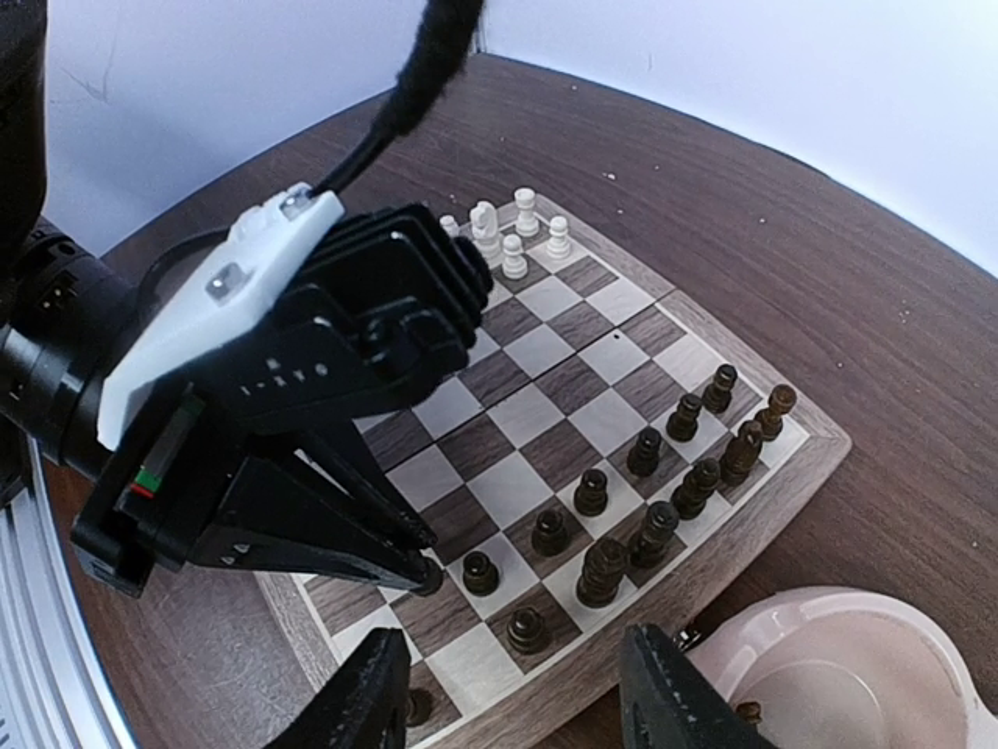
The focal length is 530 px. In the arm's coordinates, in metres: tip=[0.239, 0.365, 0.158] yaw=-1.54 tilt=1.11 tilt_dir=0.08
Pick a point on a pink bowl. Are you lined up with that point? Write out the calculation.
Pink bowl: pixel (842, 656)
Going straight down, the gripper lands at: (542, 698)
Gap right in the image ≈ 0.143 m
Gap up in the image ≈ 0.001 m
Image right, in the arm's axes = (cos(yaw), sin(yaw)) = (cos(-1.54), sin(-1.54)) = (0.031, -1.000)
Image up, in the arm's axes = (-sin(yaw), cos(yaw)) = (1.000, 0.031)
Move = gap right * image right + gap up * image up = 0.143 * (0.031, -1.000) + 0.001 * (1.000, 0.031) = (0.005, -0.143) m
Target = tip + move = (0.239, 0.365) + (0.005, -0.143) = (0.244, 0.222) m
Length of the move = sqrt(0.005^2 + (-0.143)^2) = 0.143 m
Lined up (within 0.02 m)? 0.143 >= 0.02, so no
